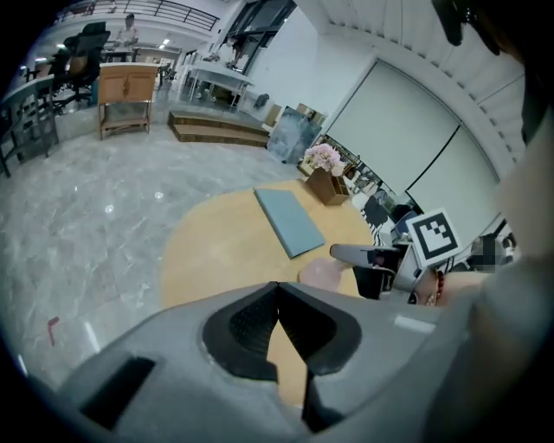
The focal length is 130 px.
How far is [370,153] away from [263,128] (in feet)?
6.911

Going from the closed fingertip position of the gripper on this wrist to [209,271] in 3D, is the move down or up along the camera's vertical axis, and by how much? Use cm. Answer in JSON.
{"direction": "down", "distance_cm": 3.5}

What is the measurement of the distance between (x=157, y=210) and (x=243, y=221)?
0.723 m

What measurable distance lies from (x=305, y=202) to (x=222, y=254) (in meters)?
0.365

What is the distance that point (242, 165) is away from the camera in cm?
140.2

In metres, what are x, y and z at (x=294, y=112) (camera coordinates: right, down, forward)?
(0.269, -1.581, 1.632)

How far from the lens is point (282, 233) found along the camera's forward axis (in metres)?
0.310

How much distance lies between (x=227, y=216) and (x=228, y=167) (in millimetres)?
1159

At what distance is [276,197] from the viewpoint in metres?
0.389

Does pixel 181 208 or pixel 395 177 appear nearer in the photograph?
pixel 181 208

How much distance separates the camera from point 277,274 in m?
0.246

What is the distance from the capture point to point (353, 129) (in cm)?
181.6

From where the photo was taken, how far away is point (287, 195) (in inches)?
16.93

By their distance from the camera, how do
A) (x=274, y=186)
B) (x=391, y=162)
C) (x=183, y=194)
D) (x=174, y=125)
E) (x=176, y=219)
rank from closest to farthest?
(x=274, y=186)
(x=176, y=219)
(x=183, y=194)
(x=174, y=125)
(x=391, y=162)

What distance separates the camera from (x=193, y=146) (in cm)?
119.5

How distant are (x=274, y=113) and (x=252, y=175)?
195.2cm

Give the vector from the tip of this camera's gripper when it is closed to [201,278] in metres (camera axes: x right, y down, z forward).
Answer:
(-0.126, 0.042, 0.067)

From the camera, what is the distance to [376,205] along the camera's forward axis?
1701 mm

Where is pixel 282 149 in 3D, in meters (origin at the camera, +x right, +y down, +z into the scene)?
(0.094, -1.104, 1.968)

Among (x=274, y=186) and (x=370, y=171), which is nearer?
(x=274, y=186)

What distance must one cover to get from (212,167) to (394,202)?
122.05 inches

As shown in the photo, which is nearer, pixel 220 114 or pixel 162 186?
pixel 162 186

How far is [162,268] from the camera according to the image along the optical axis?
6.04 inches

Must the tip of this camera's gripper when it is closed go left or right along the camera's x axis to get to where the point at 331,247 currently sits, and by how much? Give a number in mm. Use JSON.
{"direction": "right", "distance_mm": 87}

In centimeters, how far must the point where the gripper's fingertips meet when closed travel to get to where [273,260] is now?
15.7

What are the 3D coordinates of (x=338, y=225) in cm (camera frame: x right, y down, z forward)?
(24.9, 3.3, 50.1)

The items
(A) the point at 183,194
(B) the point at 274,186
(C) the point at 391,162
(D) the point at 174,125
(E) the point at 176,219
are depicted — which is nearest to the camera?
(B) the point at 274,186
